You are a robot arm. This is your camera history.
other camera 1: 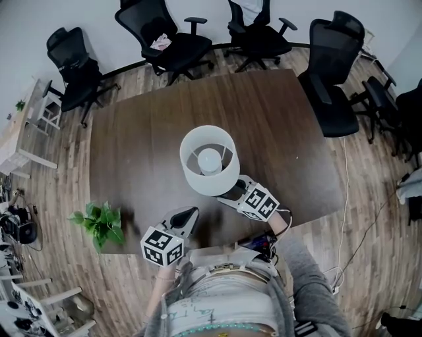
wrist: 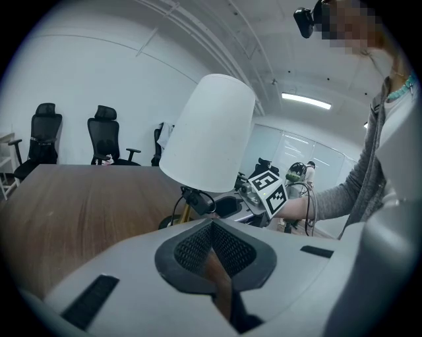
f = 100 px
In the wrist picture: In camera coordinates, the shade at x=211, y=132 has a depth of 12 centimeters.
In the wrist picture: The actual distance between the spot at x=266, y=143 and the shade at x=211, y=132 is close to 362 centimeters.
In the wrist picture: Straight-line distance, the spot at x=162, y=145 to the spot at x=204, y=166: 170 centimeters.
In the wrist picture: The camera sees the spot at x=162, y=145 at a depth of 157 centimeters.
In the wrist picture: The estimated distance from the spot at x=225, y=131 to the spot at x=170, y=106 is 192 centimeters.
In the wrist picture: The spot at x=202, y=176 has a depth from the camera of 13 centimeters.
